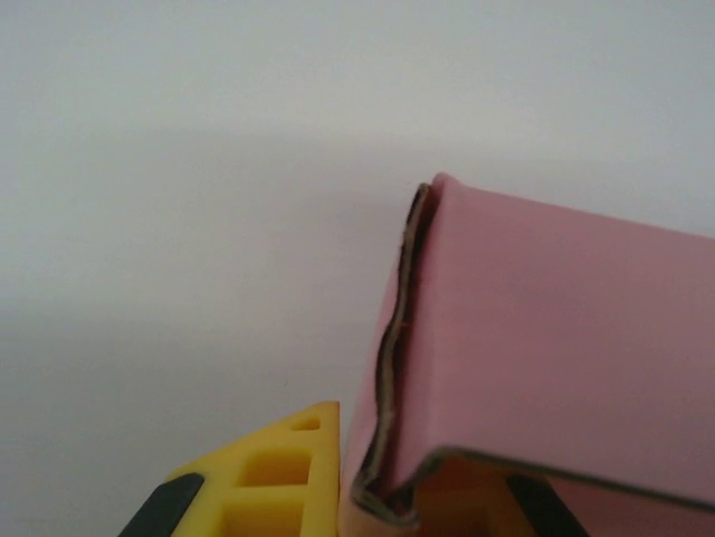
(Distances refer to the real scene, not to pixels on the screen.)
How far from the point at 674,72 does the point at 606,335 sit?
0.169 metres

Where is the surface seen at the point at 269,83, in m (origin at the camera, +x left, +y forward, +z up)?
(0.039, 0.205, 0.087)

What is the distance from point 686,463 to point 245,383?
0.122 metres

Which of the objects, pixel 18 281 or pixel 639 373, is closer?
pixel 639 373

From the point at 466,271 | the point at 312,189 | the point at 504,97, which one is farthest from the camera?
the point at 504,97

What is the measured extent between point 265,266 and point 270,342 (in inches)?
1.16

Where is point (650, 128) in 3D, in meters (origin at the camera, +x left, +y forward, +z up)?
(-0.133, 0.195, 0.063)

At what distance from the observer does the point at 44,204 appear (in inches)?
6.93

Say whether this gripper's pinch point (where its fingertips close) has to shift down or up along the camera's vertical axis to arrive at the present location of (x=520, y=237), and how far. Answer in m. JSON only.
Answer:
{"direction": "up", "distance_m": 0.044}

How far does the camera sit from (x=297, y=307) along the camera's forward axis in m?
0.158

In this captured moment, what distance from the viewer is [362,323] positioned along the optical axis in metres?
0.155

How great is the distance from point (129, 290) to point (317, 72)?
130mm

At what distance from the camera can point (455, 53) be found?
21.4cm

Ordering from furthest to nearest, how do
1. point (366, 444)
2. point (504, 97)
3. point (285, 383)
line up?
point (504, 97)
point (285, 383)
point (366, 444)

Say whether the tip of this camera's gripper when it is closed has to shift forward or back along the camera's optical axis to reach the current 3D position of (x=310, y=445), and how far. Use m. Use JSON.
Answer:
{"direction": "back", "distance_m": 0.020}

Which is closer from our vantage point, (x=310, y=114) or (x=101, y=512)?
(x=101, y=512)

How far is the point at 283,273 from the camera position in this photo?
164 mm

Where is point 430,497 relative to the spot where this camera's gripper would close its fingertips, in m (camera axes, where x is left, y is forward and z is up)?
(-0.008, -0.034, 0.004)

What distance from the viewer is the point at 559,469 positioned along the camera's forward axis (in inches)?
3.67

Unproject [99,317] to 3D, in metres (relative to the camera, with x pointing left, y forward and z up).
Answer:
(0.091, 0.156, -0.017)

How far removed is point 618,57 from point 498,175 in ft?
0.328

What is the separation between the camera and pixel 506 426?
0.096 metres

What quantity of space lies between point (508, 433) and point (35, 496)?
5.48 inches

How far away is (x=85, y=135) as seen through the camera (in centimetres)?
19.1

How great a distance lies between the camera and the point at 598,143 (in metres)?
0.191

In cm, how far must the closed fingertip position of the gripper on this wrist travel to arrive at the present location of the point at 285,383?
5.9

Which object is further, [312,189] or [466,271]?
[312,189]
